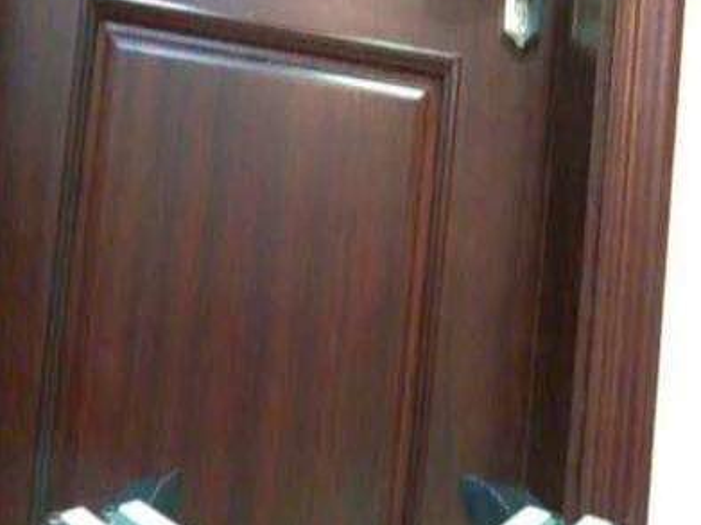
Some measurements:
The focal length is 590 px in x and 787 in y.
**Question:** What distance is the point at 235,51 from the camera at?
**Answer:** Roughly 26 in

**Question:** What distance is the point at 515,269 from the camera at?
**Answer:** Roughly 28 in

**Question:** What distance is the point at 309,407 from the camera at?
**Answer:** Roughly 26 in

**Question:** What distance is the point at 160,244 from the camera at?
**Answer:** Roughly 25 in

**Question:** What distance is the point at 185,51 from the camera at?
**Answer:** Roughly 26 in

**Question:** What distance is the point at 137,183 from the camera at?
**Answer:** Roughly 25 in

